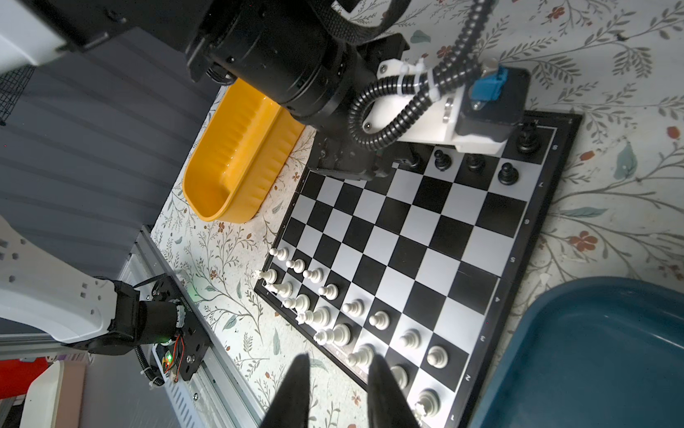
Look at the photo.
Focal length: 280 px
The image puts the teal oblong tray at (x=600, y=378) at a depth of 193 mm.
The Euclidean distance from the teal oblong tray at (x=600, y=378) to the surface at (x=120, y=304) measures 524 mm.
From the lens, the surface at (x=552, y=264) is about 227 mm away.
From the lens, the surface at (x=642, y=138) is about 216 mm away.
